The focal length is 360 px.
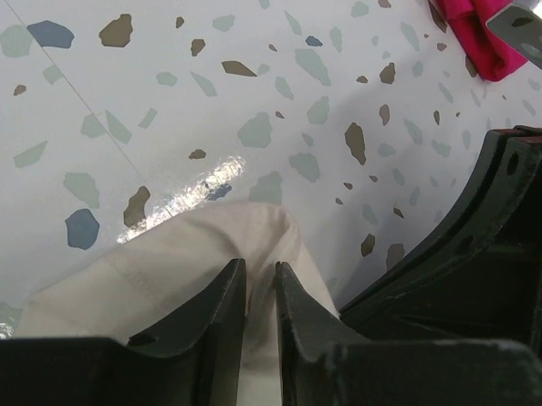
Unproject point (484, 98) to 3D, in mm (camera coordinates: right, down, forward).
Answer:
(165, -81, 270)

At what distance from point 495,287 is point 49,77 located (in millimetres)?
192

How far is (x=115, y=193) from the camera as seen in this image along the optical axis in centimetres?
14.8

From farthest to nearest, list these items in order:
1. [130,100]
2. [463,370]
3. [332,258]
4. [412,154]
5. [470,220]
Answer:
1. [412,154]
2. [332,258]
3. [130,100]
4. [470,220]
5. [463,370]

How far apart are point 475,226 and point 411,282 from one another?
0.033 m

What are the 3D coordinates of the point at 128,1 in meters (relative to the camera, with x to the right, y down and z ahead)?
(-0.065, -0.092, 0.164)

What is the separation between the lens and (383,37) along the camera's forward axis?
0.232m

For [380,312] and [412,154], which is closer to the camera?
[380,312]

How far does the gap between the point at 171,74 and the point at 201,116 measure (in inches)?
0.91

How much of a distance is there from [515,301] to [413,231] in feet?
0.296

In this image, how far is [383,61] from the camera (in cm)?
22.9

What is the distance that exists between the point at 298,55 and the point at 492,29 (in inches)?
3.81

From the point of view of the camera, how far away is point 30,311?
128mm

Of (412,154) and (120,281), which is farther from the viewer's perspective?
(412,154)

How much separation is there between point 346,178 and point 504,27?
0.098 metres

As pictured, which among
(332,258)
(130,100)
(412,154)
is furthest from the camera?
(412,154)

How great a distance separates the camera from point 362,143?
0.210 metres

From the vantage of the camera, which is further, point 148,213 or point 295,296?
point 148,213

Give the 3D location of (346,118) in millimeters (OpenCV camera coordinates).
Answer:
(44, -49, 207)

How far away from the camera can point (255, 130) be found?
0.181 m

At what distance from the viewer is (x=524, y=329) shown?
0.404 feet

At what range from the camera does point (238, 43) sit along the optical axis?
0.185 meters

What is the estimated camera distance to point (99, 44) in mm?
155
